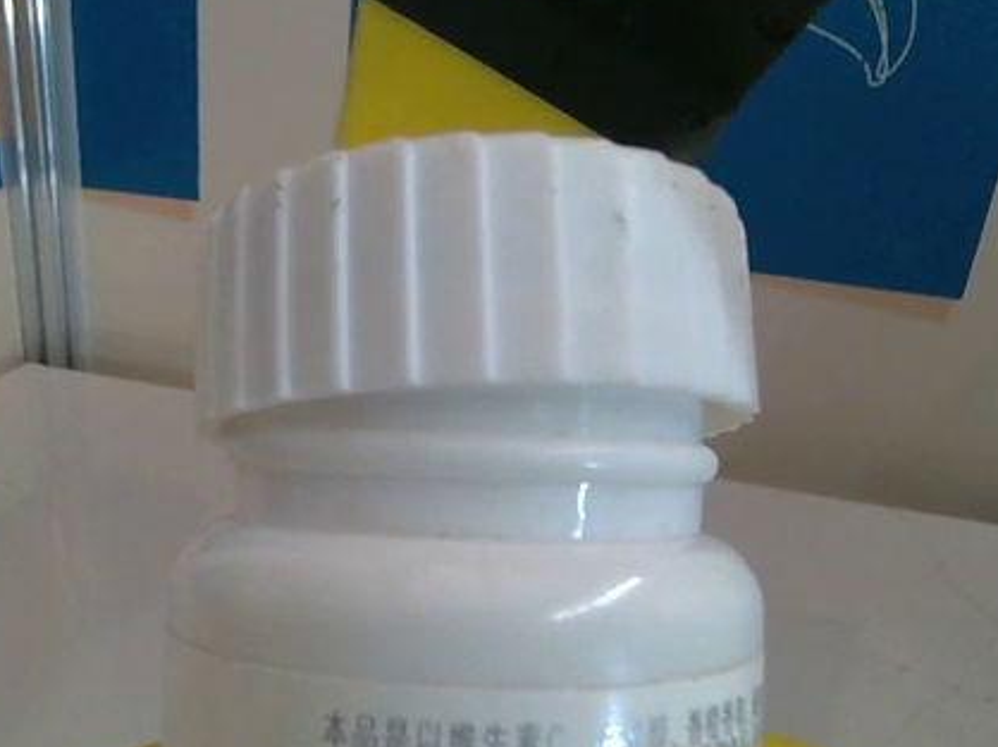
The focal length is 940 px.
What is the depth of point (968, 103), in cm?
55.3
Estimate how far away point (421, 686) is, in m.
0.05
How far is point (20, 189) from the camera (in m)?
0.69
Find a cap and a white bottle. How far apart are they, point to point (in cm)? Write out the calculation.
Cap: pixel (459, 258), depth ≈ 5.2 cm
White bottle: pixel (464, 659), depth ≈ 5.0 cm
Offset across the image ≈ 2.2 cm
Depth offset = 5.2 − 5.0 = 0.2 cm
Distance = √(offset across the image² + depth offset²) = √(2.2² + 0.2²) = 2.2 cm
